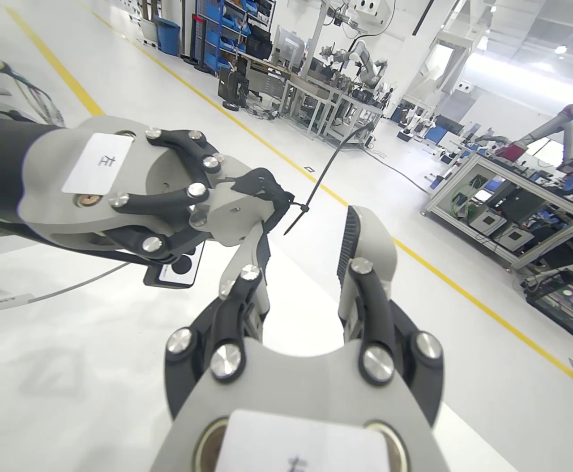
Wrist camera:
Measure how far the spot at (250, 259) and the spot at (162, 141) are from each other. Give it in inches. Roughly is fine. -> 3 in.
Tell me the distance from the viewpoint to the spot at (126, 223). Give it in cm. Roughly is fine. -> 10 cm.
